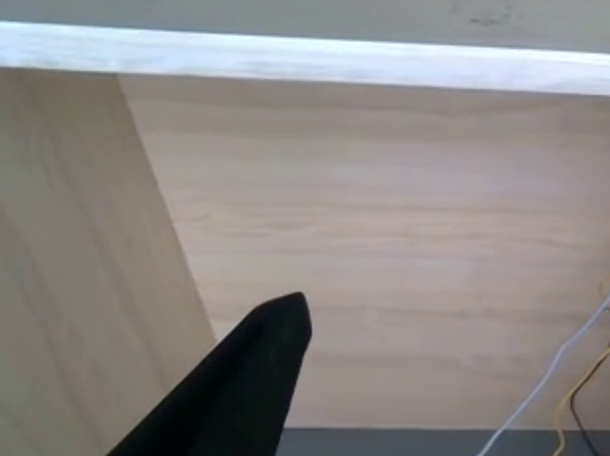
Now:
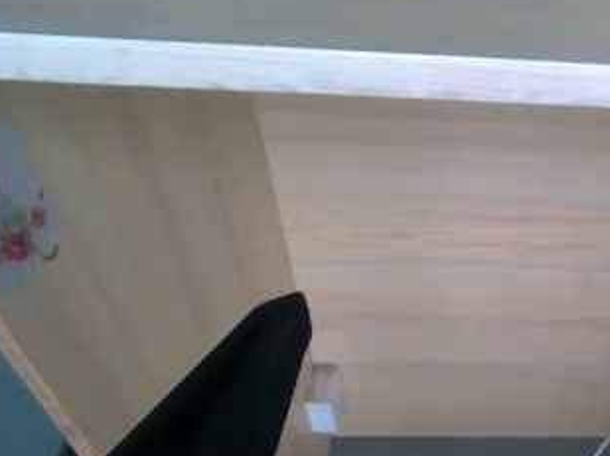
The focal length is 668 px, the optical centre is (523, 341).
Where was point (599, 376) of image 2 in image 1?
[508, 367]
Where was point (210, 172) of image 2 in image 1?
[49, 157]
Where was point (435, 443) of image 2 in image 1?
[353, 434]
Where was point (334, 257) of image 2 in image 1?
[224, 246]
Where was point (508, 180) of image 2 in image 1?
[385, 169]
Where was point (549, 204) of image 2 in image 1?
[431, 193]
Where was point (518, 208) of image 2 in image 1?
[400, 197]
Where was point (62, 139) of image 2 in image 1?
out of view
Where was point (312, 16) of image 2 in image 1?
out of view
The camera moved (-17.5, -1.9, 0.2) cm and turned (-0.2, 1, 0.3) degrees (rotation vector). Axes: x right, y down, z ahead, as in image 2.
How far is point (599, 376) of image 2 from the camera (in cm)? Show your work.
Same point in image 1: (508, 367)
Lens distortion: small
Without the rotation = (508, 367) rotated by (0.2, -1, -0.3) degrees = (496, 365)
Shift in x = 496 - 599 = -103 px
Pixels from centre = 496 - 523 = -27 px
Depth = (focal length · move right - pixels from centre · move ahead) / shift = (668 · (-17.5) - (-27) · 0.2) / (-103) = (-11690 - (-5.4)) / (-103) = -11684.6 / (-103) = 113.4 cm
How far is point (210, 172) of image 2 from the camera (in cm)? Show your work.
Same point in image 1: (49, 157)
Lens distortion: too large to triangulate
Depth by eye ≈ 63.4 cm
